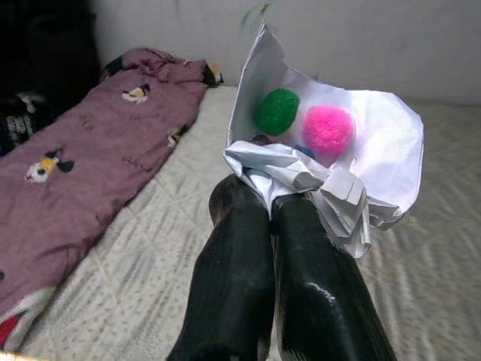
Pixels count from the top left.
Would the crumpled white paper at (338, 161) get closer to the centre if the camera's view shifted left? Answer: No.
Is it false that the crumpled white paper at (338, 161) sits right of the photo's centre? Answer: No.
